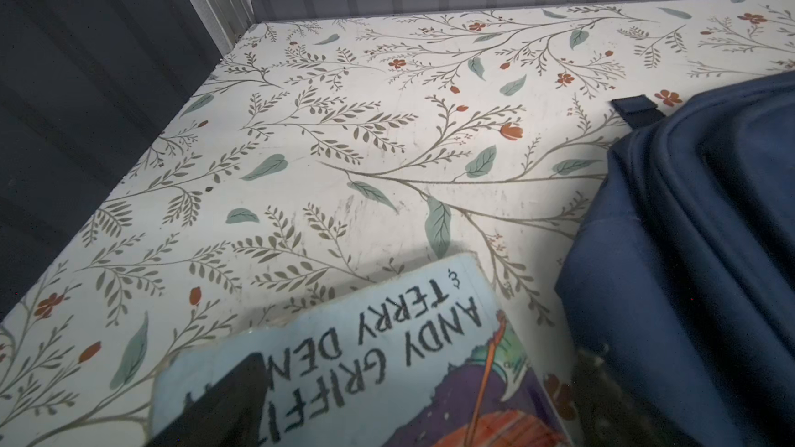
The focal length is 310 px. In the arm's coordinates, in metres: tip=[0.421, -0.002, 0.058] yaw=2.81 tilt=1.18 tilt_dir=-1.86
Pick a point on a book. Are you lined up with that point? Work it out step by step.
Book: at (403, 380)
Where the gripper would land if it went straight down: (420, 385)
Error right in the image: about -0.007 m
Error up in the image: about 0.001 m
Image right, in the arm's axes = (cos(yaw), sin(yaw)) = (cos(2.81), sin(2.81)) = (-0.946, 0.326)
Image up, in the arm's axes = (-sin(yaw), cos(yaw)) = (-0.326, -0.946)
Move = error right * image right + error up * image up = -0.007 * (-0.946, 0.326) + 0.001 * (-0.326, -0.946) = (0.006, -0.003) m
Target = tip + move = (0.421, -0.002) + (0.006, -0.003) = (0.427, -0.005) m
Distance to move = sqrt(0.006^2 + (-0.003)^2) = 0.007 m
Lined up (within 0.02 m)? 0.007 < 0.02, so yes
